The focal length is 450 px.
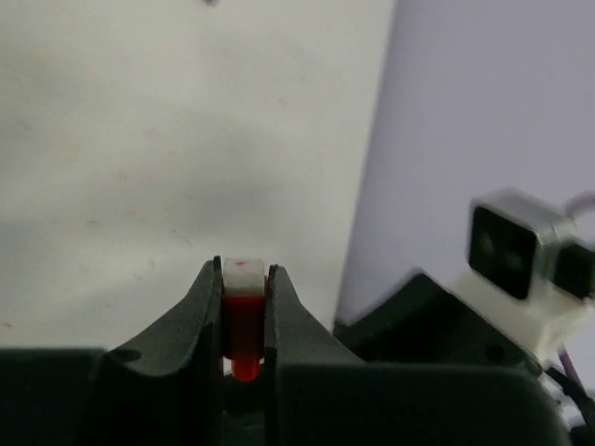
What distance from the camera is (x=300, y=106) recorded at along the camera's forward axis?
0.510 meters

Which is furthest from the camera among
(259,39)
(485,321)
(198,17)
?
(259,39)

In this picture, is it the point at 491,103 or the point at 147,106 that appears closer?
the point at 147,106

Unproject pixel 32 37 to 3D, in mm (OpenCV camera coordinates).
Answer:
(-141, -100, 228)

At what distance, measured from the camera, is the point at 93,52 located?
0.862ft

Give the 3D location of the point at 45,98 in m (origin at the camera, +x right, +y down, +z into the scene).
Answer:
(-0.142, -0.070, 0.242)

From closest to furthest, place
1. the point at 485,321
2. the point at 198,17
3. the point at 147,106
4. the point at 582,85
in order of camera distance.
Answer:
the point at 485,321 < the point at 147,106 < the point at 198,17 < the point at 582,85

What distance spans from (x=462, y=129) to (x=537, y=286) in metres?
0.582

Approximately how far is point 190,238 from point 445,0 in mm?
623

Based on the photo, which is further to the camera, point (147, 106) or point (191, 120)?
point (191, 120)

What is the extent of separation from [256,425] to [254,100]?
0.323 meters

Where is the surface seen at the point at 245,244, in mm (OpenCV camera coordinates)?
(-55, 22, 468)

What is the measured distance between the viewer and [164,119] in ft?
1.072

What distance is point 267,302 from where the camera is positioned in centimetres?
10.9

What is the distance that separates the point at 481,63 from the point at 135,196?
0.624 meters

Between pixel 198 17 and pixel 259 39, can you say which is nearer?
pixel 198 17

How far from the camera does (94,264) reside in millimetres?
299

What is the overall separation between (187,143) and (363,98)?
0.392 meters

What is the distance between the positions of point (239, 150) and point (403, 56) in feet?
1.575

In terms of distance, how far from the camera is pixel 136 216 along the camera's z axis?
1.062ft

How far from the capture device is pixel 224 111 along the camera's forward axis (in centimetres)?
38.9

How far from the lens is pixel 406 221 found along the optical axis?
78.7cm

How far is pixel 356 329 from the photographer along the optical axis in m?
0.219
